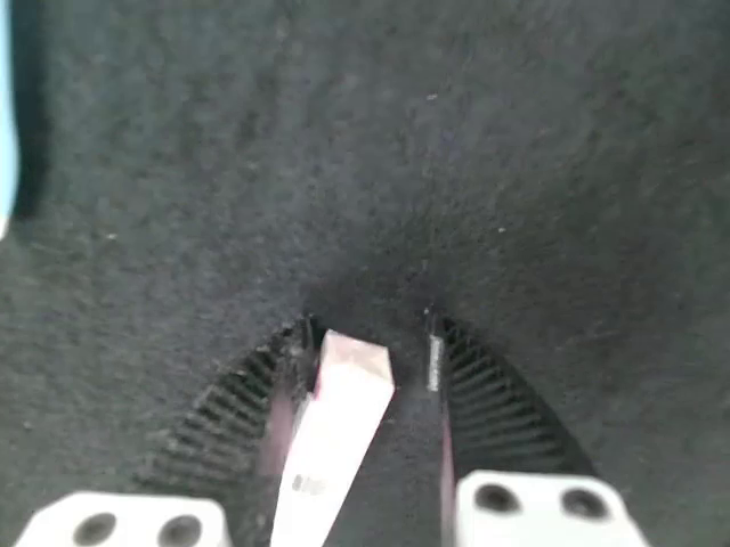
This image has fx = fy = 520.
Input: What distance separates the pinkish-white eraser seen at [337, 432] from the camera? Tell me briefly.
Output: It's roughly 12.5 cm from the lens.
Input: How far is the pinkish-white eraser seen at [337, 432] from the point at [403, 199]? Tell me briefly.
Output: Roughly 5.9 cm in a straight line.
Input: Checking: how far is the point at [403, 199] from my camera right now? Tell me briefly.
Output: That's 10.6 cm.
Input: Which is at a greater distance from the camera, the point at [714, 474] or the point at [208, 48]? Tell me briefly.
Output: the point at [714, 474]
Input: depth of the point at [552, 190]
Tell me briefly.
Output: The camera is 10.4 cm from the point at [552, 190].
